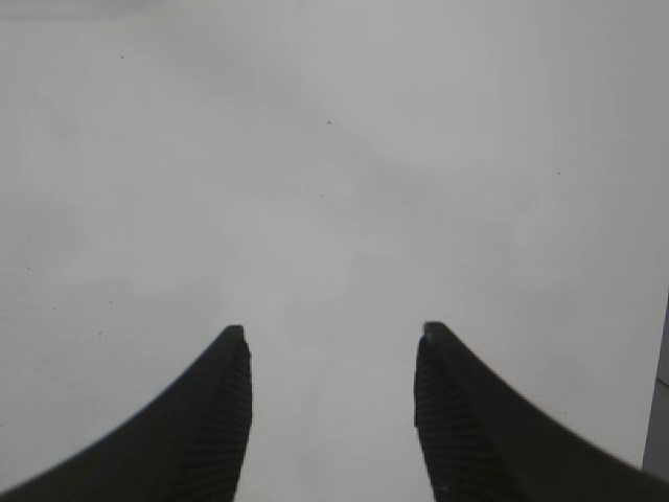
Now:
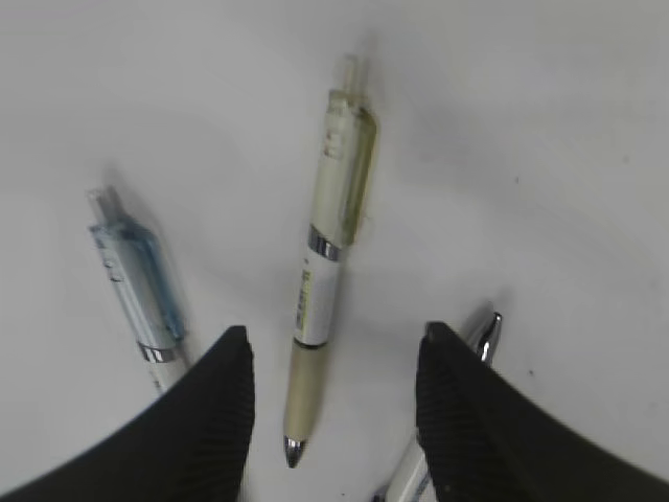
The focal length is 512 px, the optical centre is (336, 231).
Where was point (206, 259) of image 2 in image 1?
out of view
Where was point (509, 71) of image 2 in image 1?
out of view
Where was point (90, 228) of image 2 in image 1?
out of view
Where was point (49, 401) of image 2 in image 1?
out of view
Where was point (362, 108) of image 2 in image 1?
out of view
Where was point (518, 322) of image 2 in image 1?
out of view
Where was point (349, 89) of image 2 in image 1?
out of view
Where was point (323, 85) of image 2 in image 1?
out of view
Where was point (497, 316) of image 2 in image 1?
out of view
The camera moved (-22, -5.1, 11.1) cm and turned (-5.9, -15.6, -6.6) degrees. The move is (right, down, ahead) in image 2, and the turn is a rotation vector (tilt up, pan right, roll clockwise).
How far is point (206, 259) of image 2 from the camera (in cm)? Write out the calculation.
Match in image 1: out of view, so can't triangulate
Depth by eye ~ 17.4 cm
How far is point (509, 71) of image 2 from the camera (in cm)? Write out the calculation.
Match in image 1: out of view, so can't triangulate
Depth by eye ~ 14.9 cm
